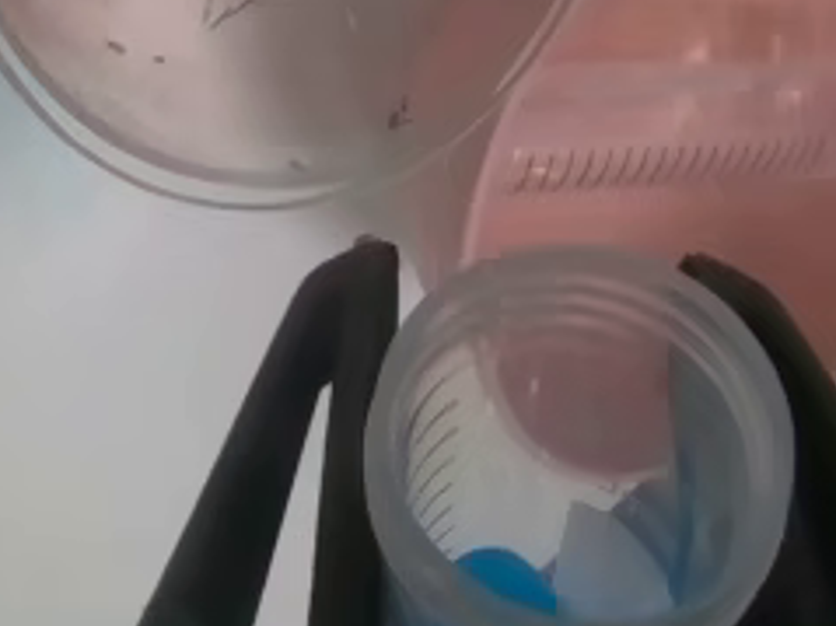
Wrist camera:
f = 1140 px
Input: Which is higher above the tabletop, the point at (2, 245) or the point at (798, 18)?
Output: point at (798, 18)
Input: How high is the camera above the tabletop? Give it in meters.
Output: 0.219
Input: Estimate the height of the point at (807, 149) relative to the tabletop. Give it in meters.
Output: 0.035
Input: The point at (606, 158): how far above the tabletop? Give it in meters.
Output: 0.022
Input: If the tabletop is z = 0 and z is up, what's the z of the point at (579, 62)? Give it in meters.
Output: 0.016
